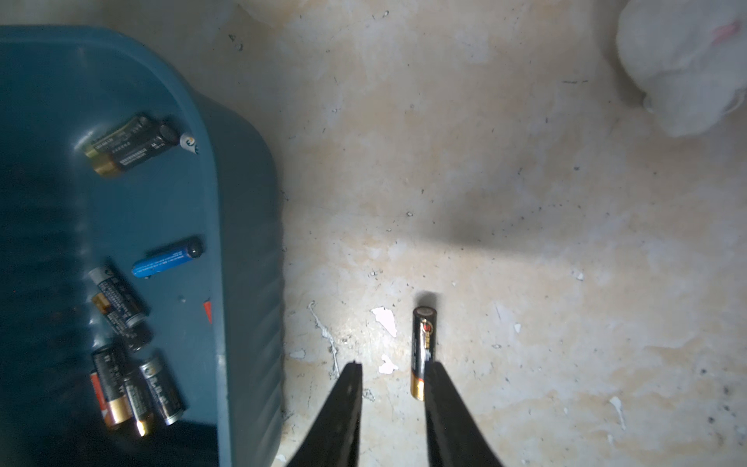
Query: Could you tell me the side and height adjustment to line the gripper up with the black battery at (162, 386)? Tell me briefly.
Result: It needs 150 millimetres to the left and 76 millimetres down.
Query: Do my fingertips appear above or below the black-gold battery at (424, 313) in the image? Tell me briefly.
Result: In the image, the fingertips are below the black-gold battery at (424, 313).
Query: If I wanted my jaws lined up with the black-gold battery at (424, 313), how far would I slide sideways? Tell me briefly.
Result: I'd say 20 millimetres to the right.
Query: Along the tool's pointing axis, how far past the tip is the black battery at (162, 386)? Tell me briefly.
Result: Still 48 millimetres.
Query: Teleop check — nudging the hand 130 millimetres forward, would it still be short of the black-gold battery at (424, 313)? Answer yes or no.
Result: No.
